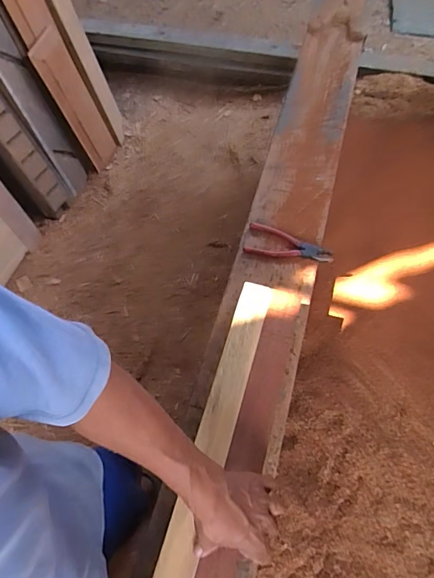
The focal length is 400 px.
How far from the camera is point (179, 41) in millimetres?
2050

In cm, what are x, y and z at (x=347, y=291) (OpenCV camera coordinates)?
(30.5, 0.5, 94.0)

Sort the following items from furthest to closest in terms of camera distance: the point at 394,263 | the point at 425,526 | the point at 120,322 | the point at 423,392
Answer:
the point at 120,322
the point at 394,263
the point at 423,392
the point at 425,526

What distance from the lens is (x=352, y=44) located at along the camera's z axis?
125.7cm

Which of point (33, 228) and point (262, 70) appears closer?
point (33, 228)

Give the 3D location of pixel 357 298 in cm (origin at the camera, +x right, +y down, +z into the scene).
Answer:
(32.2, 2.2, 92.3)

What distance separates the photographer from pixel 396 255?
0.995m

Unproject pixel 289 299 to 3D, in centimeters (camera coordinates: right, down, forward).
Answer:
(12.7, 1.8, 70.0)

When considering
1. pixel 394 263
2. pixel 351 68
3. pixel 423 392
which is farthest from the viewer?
pixel 351 68

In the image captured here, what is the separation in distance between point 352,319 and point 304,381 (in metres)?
0.182

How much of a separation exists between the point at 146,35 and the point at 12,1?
841 millimetres

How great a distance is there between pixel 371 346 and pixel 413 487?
0.266 metres

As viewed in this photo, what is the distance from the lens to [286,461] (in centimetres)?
73.2

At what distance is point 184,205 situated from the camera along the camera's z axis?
5.926ft

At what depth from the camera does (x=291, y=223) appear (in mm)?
923

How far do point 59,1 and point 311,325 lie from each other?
1.577 meters

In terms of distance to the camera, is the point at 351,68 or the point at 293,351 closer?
the point at 293,351

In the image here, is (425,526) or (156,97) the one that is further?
(156,97)

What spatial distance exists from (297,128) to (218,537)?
96.7 cm

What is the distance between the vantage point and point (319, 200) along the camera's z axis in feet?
3.120

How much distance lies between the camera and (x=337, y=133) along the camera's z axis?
1071 millimetres

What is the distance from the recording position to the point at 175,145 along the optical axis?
199.7cm

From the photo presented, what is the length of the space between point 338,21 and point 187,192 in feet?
2.859
